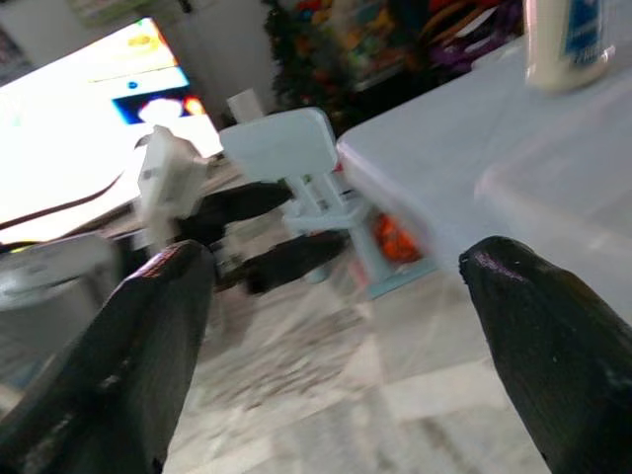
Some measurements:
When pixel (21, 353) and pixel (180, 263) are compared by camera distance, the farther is pixel (21, 353).
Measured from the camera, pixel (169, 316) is 2.8 inches away.
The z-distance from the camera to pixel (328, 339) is 45.5 inches.
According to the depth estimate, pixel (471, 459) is 31.2 inches from the camera.
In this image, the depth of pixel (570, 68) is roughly 10.6 inches.
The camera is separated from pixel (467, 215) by 8.0 inches.
